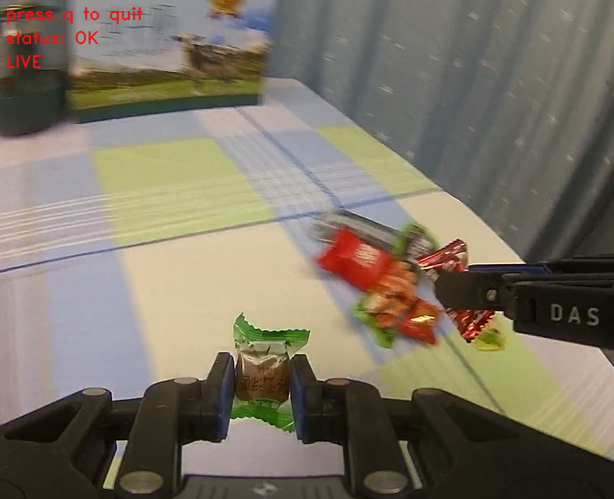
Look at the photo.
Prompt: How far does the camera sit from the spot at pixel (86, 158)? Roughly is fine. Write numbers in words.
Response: Forty-one centimetres.

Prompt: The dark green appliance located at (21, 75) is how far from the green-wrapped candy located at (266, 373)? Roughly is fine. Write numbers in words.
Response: Fifty centimetres.

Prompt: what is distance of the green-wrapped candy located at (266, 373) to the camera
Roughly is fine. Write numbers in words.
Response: Fourteen centimetres.

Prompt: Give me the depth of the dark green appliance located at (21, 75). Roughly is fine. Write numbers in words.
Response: Forty centimetres.

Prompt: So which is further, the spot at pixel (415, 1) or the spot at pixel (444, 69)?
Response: The spot at pixel (444, 69).

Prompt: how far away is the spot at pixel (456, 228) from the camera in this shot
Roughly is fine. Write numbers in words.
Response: Forty-five centimetres.

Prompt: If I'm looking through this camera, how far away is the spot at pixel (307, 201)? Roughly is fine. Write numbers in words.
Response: Forty-three centimetres.

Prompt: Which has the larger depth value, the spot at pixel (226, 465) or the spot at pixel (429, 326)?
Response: The spot at pixel (429, 326).

